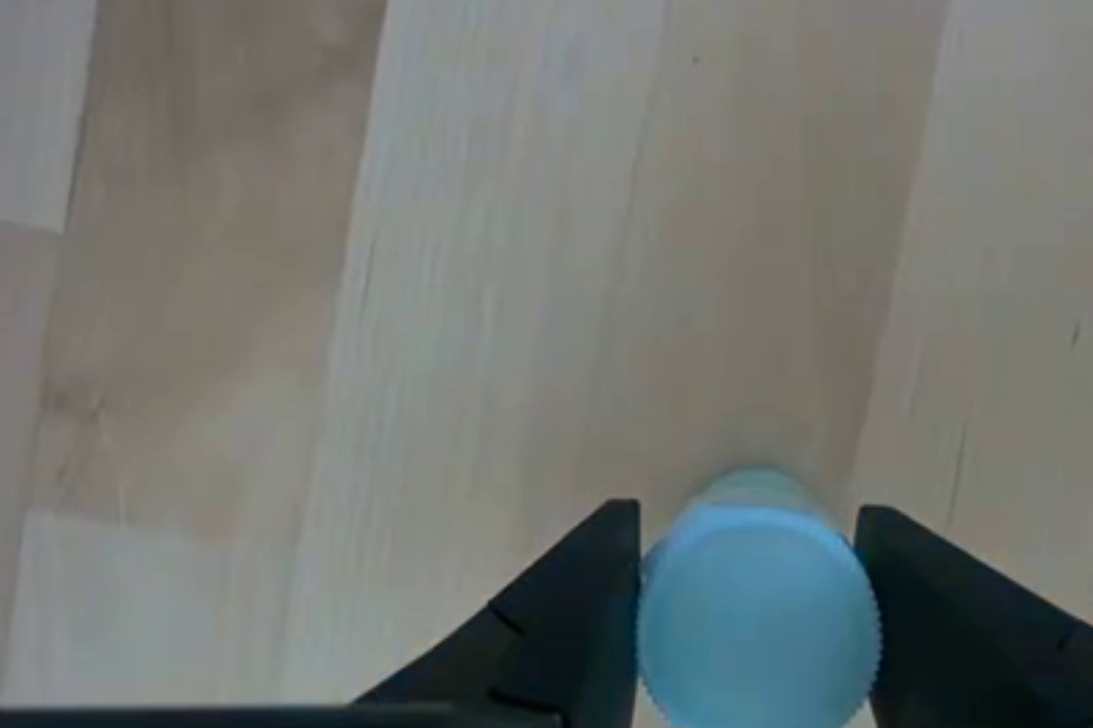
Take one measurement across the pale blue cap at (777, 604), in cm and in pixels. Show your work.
Actual span ≈ 2.6 cm
Edges: (655, 704), (849, 546)
Span in pixels = √((849 − 655)² + (704 − 546)²) = 250 px
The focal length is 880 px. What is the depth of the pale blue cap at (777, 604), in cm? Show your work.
Distance = focal length × actual span ÷ span in pixels = 880 × 2.6 ÷ 250 = 9.2 cm
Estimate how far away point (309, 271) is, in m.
0.150
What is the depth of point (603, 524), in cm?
9.7
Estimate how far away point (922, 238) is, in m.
0.151
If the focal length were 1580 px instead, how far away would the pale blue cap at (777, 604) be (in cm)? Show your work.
Distance = focal length × actual span ÷ span in pixels = 1580 × 2.6 ÷ 250 = 16.4 cm
